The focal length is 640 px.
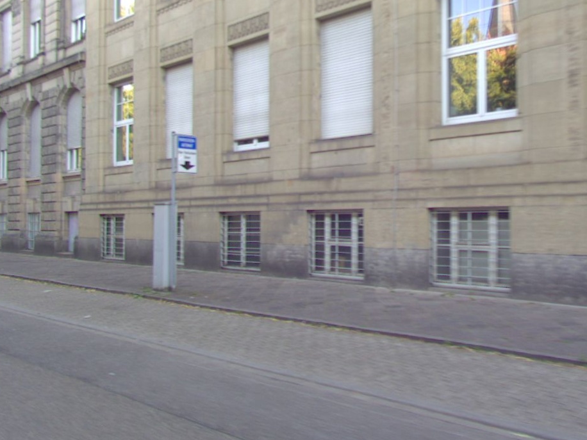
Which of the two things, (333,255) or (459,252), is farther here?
(333,255)

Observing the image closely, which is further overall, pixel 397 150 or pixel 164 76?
pixel 164 76

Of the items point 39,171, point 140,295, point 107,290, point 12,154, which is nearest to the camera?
point 140,295

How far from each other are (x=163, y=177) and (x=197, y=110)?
2497 mm

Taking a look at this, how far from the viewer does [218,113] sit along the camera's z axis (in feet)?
54.7

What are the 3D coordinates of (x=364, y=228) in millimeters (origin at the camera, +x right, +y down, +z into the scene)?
(1440, 166, 12821)

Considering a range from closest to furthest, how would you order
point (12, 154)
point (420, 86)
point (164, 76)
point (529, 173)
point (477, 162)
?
point (529, 173)
point (477, 162)
point (420, 86)
point (164, 76)
point (12, 154)

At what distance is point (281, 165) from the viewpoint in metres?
14.6

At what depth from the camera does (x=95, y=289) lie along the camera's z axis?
14.4 m

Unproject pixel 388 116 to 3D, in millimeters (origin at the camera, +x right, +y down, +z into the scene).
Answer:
(1855, -1966, 12292)

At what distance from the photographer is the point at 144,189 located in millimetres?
19235

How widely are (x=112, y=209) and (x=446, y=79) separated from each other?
12.4 m

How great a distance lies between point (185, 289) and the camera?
13.8 meters

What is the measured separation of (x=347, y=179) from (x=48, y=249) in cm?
1513

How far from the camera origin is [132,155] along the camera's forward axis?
19.8m

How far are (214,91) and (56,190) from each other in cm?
1040

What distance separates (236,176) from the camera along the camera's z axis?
16.2 meters

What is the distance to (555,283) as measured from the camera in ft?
31.3

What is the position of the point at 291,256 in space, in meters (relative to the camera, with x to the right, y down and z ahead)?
(-0.02, 0.78, 14.19)

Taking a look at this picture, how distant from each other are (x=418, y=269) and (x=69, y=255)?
1620 centimetres

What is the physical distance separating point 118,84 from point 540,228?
1521 cm

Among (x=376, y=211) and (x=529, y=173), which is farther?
(x=376, y=211)

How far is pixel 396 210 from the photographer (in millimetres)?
11953
